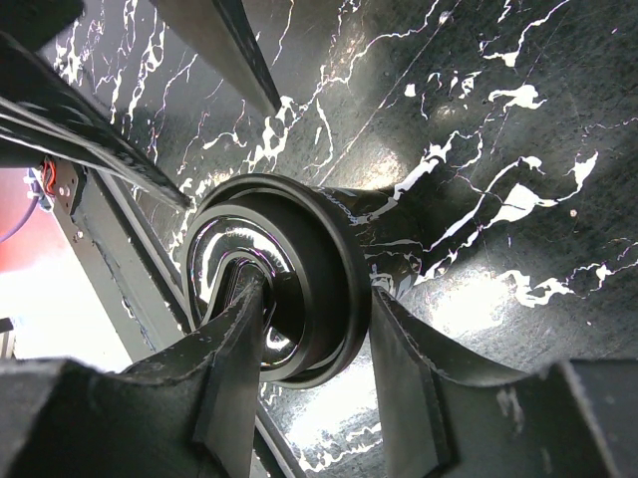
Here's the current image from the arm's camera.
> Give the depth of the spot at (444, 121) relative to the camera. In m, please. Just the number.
0.198
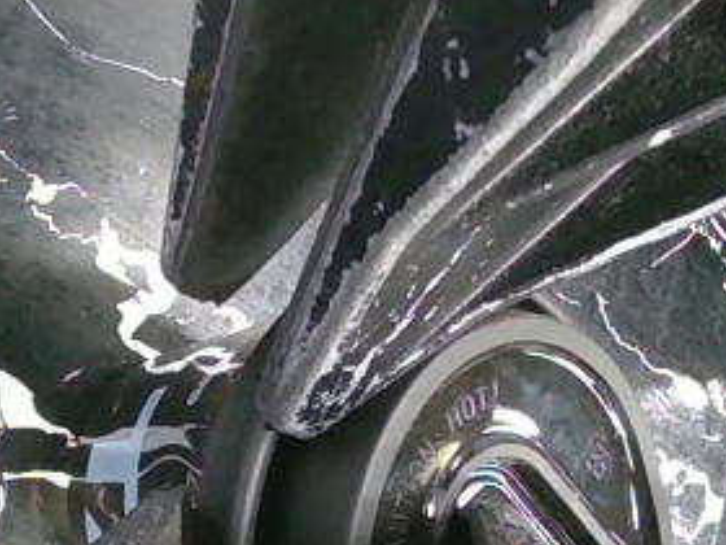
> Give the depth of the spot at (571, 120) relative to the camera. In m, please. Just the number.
0.106
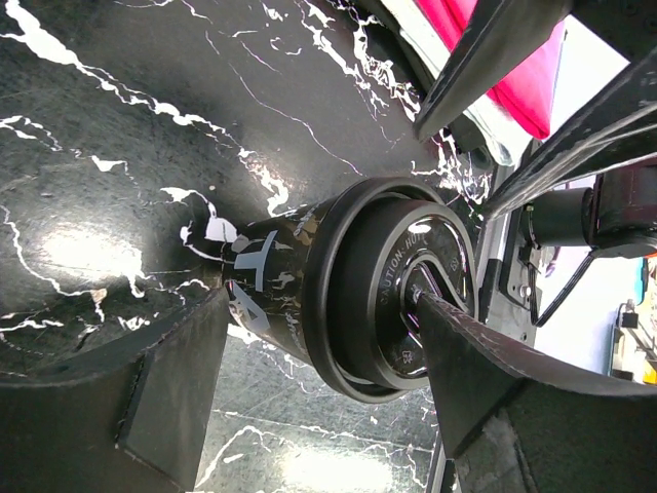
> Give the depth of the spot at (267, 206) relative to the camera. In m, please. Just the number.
0.234
